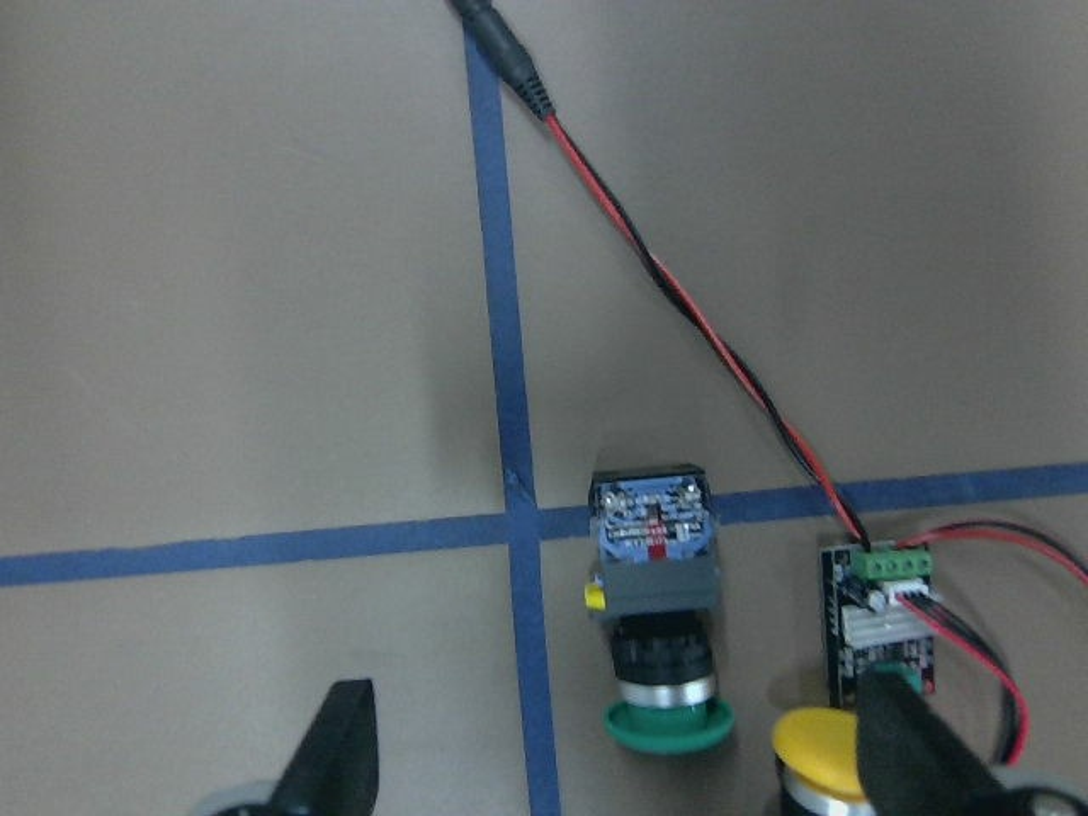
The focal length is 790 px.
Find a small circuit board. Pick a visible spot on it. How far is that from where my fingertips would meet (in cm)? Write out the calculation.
Where the fingertips would meet: at (609, 693), depth ≈ 16.0 cm
Small circuit board: at (871, 636), depth ≈ 24.2 cm
Ahead = object depth − fingertip depth = 24.2 − 16.0 = 8.2 cm
Right of the fingertips ≈ 8.7 cm
Down from the fingertips ≈ 1.2 cm
Distance = √(ahead² + right² + down²) = √(8.2² + 8.7² + 1.2²) = 12.0 cm
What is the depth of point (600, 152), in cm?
25.0
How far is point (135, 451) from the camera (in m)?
0.26
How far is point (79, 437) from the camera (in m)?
0.26
